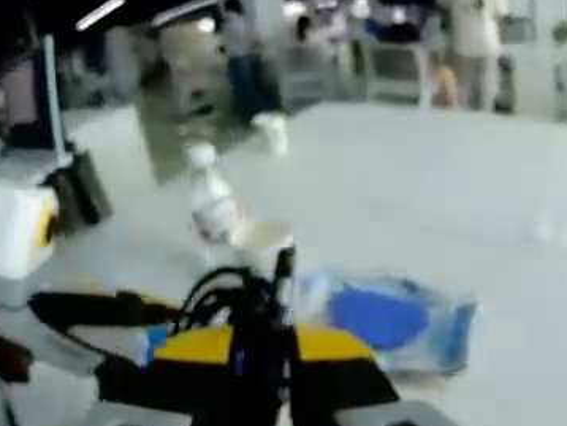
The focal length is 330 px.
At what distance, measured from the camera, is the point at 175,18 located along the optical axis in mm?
4524

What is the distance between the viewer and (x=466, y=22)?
187.8cm

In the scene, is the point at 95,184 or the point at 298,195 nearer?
the point at 298,195

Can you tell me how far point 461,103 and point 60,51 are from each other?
16.841 feet

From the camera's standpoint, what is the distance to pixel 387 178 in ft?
2.01

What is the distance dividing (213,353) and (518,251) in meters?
0.45

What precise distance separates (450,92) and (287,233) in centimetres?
219.4

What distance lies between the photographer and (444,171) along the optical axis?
59.5 centimetres

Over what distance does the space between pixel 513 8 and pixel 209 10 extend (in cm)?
483.3

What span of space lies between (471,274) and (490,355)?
0.401 feet

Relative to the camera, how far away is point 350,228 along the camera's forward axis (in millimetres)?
497

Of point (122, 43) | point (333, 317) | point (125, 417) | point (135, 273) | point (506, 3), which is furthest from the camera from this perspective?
point (122, 43)

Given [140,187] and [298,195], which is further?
[140,187]

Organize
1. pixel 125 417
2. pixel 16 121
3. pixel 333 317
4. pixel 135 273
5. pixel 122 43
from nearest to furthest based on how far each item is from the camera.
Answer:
pixel 125 417, pixel 333 317, pixel 135 273, pixel 16 121, pixel 122 43

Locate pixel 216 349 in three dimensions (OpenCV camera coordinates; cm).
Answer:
(-1.8, 3.9, 9.0)

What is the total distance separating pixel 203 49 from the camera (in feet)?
14.50

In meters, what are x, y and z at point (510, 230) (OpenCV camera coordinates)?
(0.334, 0.034, 0.415)

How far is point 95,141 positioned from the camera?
68.40 inches

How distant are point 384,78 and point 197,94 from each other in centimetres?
268.9

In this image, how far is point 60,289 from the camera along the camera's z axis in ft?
0.65

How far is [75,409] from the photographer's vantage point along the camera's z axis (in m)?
0.26

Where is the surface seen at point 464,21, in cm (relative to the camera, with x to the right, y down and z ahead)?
(134.3, -132.2, 188.1)

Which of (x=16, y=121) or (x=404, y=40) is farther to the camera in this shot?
(x=404, y=40)
